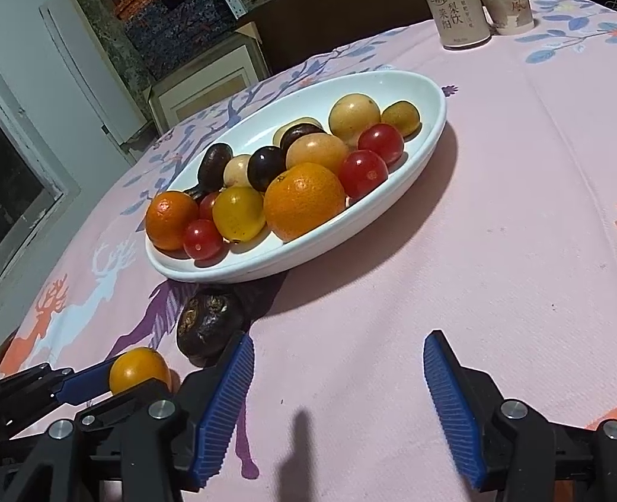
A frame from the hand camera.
Of the surface at column 96, row 371 and the surface at column 597, row 363, the camera is farther from the surface at column 96, row 371.
The distance between the lens and the surface at column 126, row 18 is one thousand three hundred fifty-one millimetres.
Relative to the camera, the surface at column 307, row 237 sits at a depth of one hundred seventy-two millimetres.
In this photo, of the surface at column 169, row 428 and the surface at column 334, row 76, the one closer to the camera is the surface at column 169, row 428.
Measured from the camera, the surface at column 288, row 126 is two hundred eighty-three millimetres away.
The segment joining the surface at column 169, row 428 and the surface at column 126, row 18 has a length of one thousand nine hundred thirty-five millimetres.
